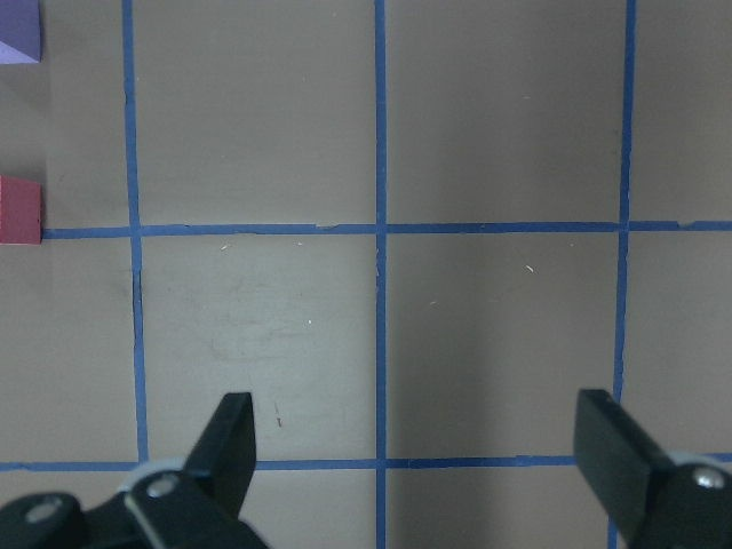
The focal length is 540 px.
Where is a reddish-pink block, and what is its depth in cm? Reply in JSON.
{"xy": [18, 193], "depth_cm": 47.6}
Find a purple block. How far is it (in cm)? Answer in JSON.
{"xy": [14, 42], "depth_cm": 46.4}
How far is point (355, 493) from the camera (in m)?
0.535
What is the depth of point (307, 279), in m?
0.519
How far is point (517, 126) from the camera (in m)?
0.511
